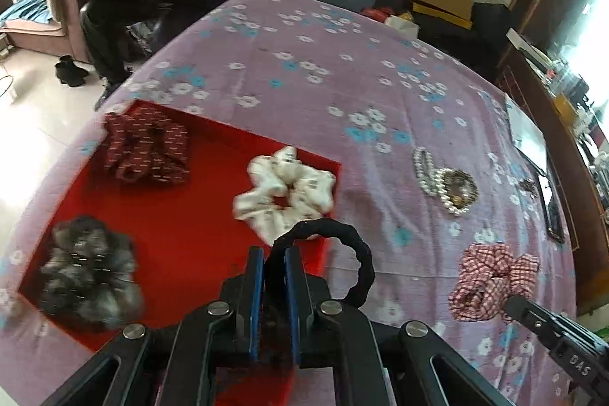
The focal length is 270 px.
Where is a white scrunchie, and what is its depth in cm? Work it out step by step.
Location: (310, 200)
Endpoints: (253, 230), (307, 165)
Size in pixels = √((307 − 253)² + (230 − 165)²) = 85 px
Physical size ≈ 7.7 cm
Depth = focal length × physical size / size in pixels = 270 × 7.7 / 85 = 24.5 cm
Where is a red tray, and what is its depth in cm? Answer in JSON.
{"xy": [188, 242], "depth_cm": 23.1}
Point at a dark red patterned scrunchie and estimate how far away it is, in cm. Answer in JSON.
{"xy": [147, 145], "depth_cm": 23.8}
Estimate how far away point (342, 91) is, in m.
0.387
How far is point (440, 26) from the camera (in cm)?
96.8
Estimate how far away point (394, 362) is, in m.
0.058
